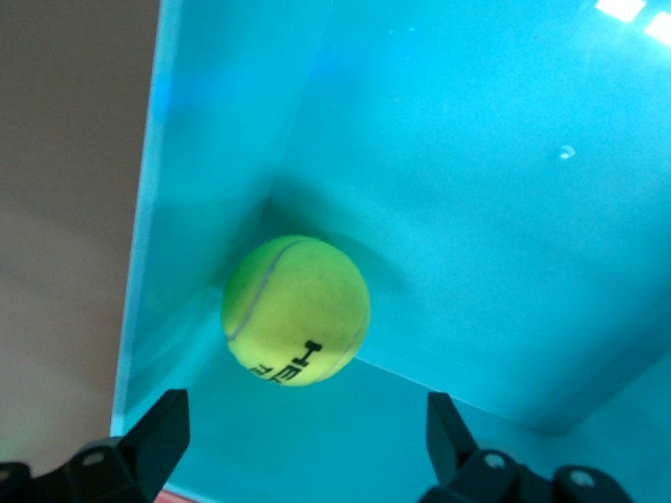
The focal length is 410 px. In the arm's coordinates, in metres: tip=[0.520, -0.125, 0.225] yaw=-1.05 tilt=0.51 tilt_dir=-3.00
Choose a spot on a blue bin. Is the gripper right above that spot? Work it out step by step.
Blue bin: at (472, 156)
Where the gripper would land: (321, 365)
Offset right in the picture ≈ 0.058 m
Offset up in the picture ≈ 0.071 m
Picture right, in the arm's axes = (cos(yaw), sin(yaw)) = (cos(-1.05), sin(-1.05)) = (0.498, -0.867)
Picture up, in the arm's axes = (-sin(yaw), cos(yaw)) = (0.867, 0.498)
Move = offset right × picture right + offset up × picture up = 0.058 × (0.498, -0.867) + 0.071 × (0.867, 0.498) = (0.090, -0.015) m
New position = tip + move = (0.520, -0.125) + (0.090, -0.015) = (0.610, -0.140) m
Distance to move = √(0.090² + (-0.015)²) = 0.091 m
Lined up (within 0.02 m)? 0.091 ≥ 0.02, so no
